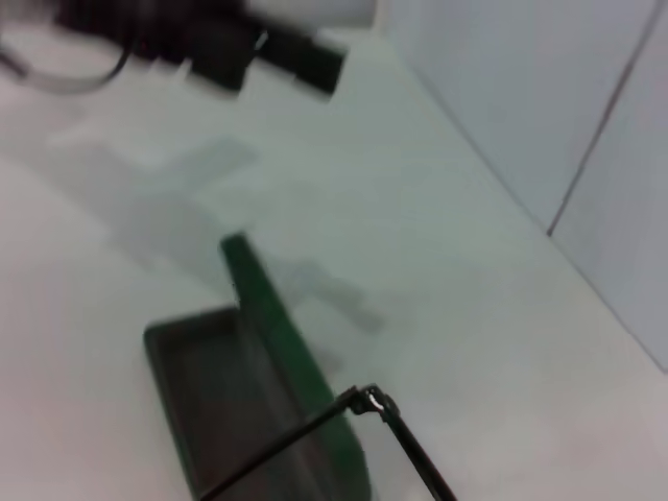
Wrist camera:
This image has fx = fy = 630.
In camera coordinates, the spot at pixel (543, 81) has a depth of 0.501 metres.
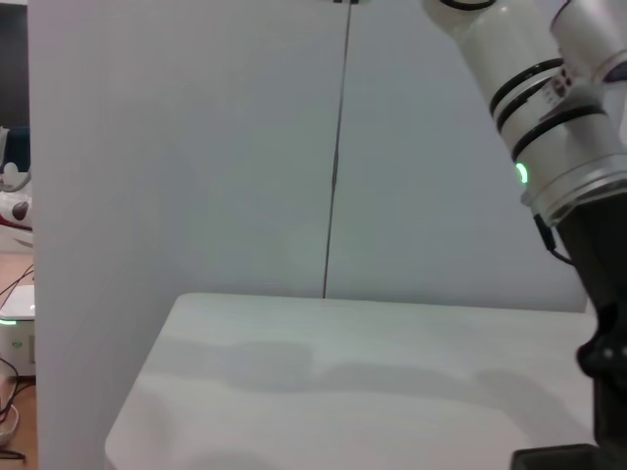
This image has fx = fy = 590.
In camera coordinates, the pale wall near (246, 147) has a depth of 0.739 metres.
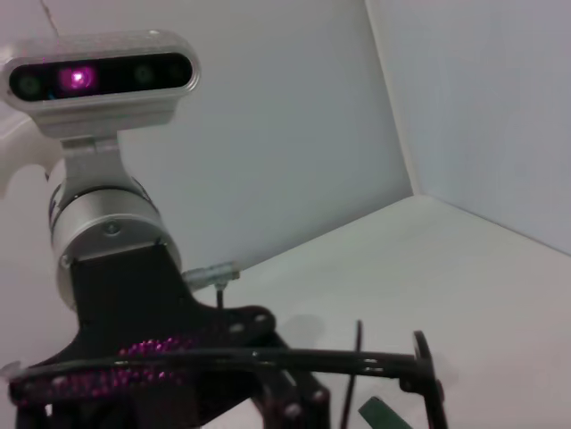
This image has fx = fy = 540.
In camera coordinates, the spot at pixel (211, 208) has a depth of 0.721 metres.
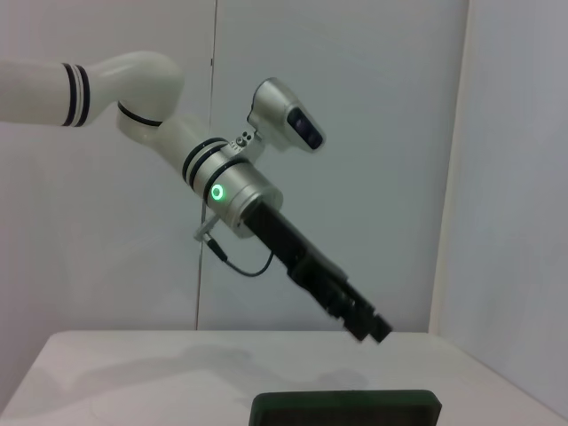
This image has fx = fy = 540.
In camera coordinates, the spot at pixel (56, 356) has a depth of 0.640 metres.
